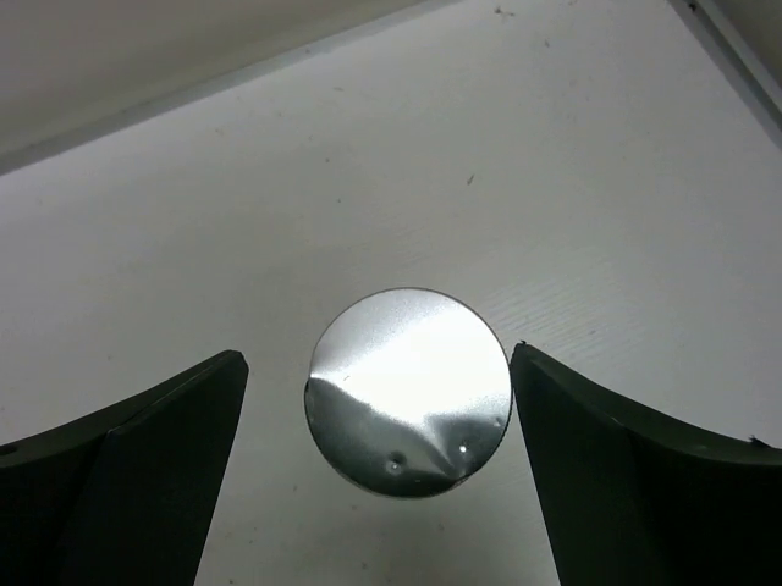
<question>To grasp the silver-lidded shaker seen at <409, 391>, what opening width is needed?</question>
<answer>The silver-lidded shaker seen at <409, 391>: about 5.6cm.</answer>
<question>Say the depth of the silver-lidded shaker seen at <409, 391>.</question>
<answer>Roughly 12.9cm from the viewpoint.</answer>
